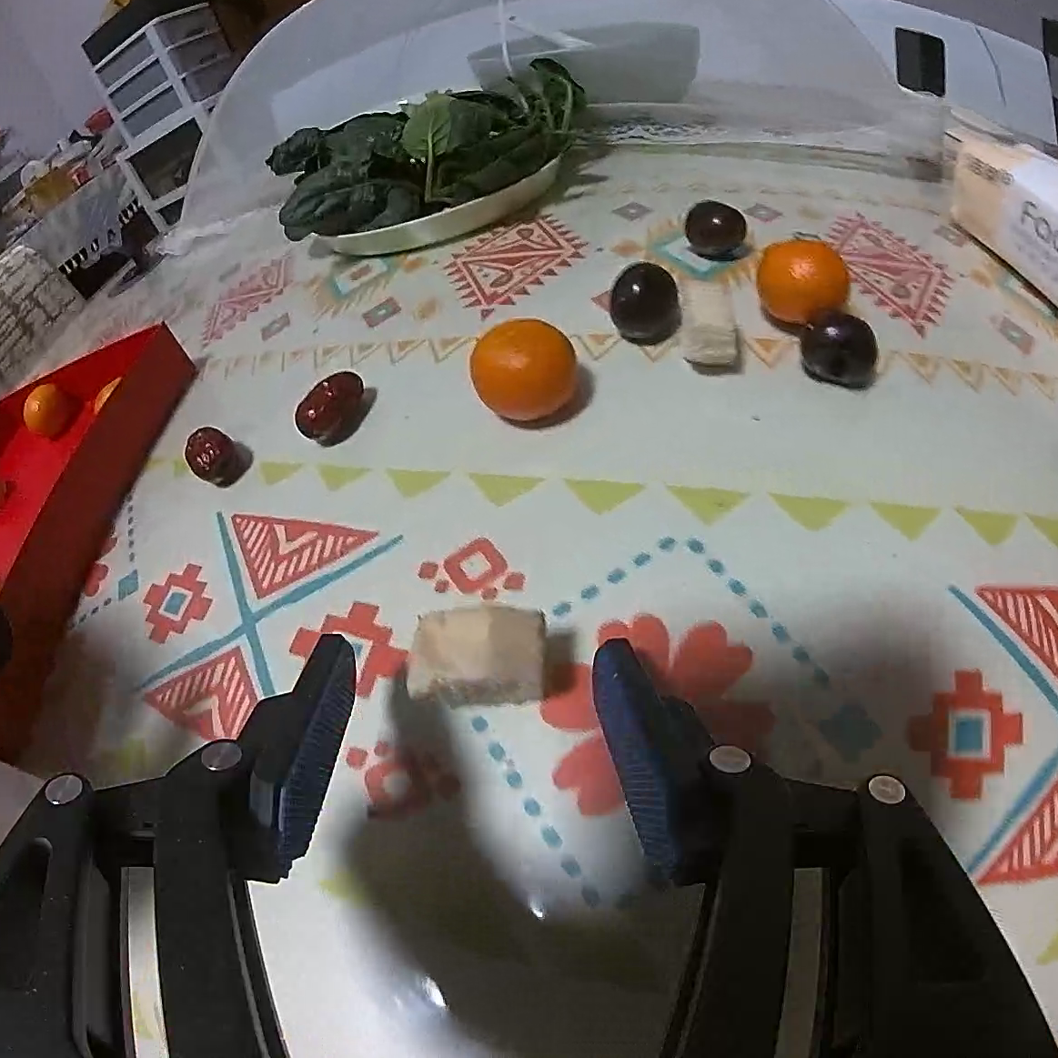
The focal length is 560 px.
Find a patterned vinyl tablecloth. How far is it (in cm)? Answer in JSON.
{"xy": [752, 495], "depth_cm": 14.5}
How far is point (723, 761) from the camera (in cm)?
7.3
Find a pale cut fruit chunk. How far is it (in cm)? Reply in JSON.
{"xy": [477, 655], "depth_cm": 11.0}
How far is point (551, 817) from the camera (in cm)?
11.1
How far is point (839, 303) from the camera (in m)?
0.157
